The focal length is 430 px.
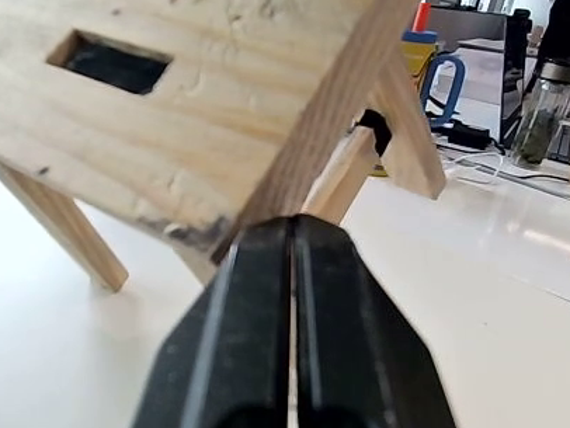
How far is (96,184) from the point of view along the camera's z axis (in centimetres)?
9.7

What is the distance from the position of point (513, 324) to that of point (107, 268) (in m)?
0.340

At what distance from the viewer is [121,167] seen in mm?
98

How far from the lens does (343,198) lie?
0.189 meters

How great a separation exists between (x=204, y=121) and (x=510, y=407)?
0.988 ft

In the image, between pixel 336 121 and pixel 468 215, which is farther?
pixel 468 215

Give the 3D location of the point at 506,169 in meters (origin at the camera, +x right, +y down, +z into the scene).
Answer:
(0.387, -0.079, 0.754)

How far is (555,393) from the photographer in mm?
309

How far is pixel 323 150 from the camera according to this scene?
10.3 cm

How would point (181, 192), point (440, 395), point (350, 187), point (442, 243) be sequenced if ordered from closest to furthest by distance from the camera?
point (440, 395), point (181, 192), point (350, 187), point (442, 243)

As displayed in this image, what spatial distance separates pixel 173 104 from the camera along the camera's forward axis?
10.1 centimetres

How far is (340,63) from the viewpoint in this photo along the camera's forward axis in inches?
3.85

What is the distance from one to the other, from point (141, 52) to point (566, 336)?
405 millimetres

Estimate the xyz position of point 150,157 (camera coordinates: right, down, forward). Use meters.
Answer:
(-0.031, -0.013, 0.097)

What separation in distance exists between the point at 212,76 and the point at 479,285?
392 millimetres

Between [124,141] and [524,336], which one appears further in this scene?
[524,336]

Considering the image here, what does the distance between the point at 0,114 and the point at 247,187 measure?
0.250 ft

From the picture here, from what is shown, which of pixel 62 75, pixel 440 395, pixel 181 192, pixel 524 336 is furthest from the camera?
pixel 524 336

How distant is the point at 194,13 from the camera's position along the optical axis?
111mm

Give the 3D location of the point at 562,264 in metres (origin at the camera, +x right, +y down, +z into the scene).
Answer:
(0.307, 0.056, 0.477)

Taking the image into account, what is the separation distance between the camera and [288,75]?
0.097 m

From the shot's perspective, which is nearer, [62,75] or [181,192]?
[181,192]
